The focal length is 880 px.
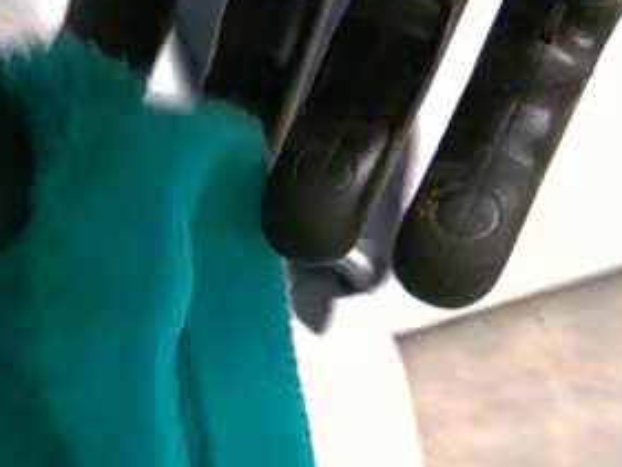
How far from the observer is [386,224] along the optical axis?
525 mm

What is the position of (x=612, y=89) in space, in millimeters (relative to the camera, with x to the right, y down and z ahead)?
(238, -114, 749)

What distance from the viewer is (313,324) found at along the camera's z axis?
1.786ft

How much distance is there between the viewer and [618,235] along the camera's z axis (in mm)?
836

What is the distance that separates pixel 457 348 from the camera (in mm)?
880

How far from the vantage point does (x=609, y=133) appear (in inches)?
30.49

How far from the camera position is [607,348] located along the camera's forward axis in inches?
32.13

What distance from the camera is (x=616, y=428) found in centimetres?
75.7

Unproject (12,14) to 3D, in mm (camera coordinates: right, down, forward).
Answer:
(-108, -79, 308)

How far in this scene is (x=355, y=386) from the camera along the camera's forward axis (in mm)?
624

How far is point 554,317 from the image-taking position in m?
0.863
